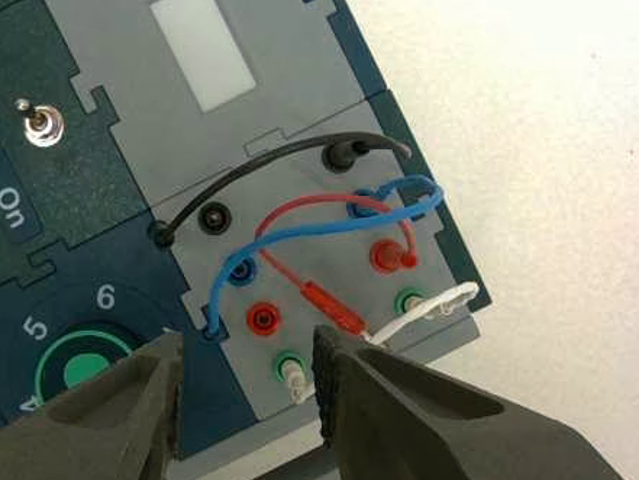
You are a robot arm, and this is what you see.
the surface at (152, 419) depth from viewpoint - 9.3 centimeters
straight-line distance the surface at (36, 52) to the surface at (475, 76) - 23.1 centimeters
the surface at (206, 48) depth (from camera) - 24.5 centimeters
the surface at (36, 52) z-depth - 23.3 centimeters
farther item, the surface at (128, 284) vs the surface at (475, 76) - The surface at (475, 76)
